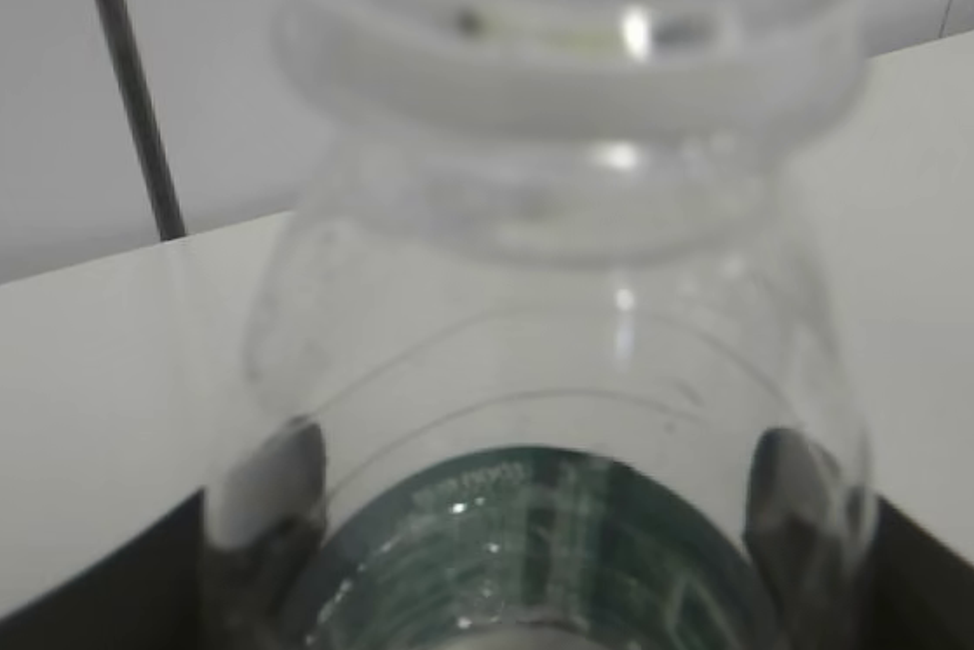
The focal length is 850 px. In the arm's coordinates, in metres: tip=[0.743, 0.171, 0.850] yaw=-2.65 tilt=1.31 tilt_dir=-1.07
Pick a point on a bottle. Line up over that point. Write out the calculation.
Bottle: pixel (565, 281)
Spot straight below the gripper: below the picture
Gap right in the picture ≈ 0.007 m
Gap up in the picture ≈ 0.153 m
Picture right, in the arm's axes = (cos(yaw), sin(yaw)) = (cos(-2.65), sin(-2.65)) = (-0.882, -0.472)
Picture up, in the arm's axes = (-sin(yaw), cos(yaw)) = (0.472, -0.882)
Move = gap right * picture right + gap up * picture up = 0.007 * (-0.882, -0.472) + 0.153 * (0.472, -0.882) = (0.066, -0.138) m
Goal = tip + move = (0.743, 0.171) + (0.066, -0.138) = (0.809, 0.033) m
Length of the move = sqrt(0.066^2 + (-0.138)^2) = 0.153 m
Lined up already (within 0.02 m)? 0.153 >= 0.02, so no
